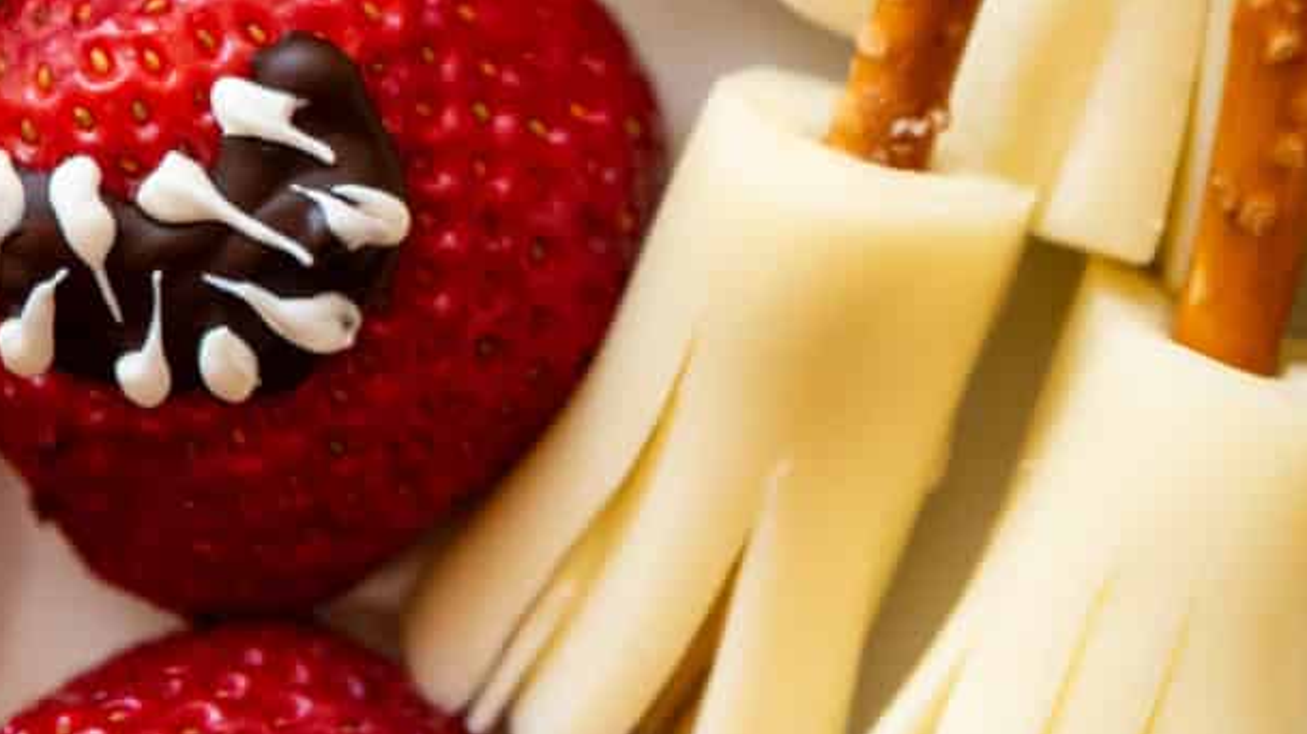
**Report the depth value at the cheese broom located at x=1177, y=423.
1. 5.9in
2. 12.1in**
2

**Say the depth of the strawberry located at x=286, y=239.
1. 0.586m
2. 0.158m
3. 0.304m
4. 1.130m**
3

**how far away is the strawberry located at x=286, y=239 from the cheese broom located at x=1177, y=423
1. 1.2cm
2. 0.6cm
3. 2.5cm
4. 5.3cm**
4

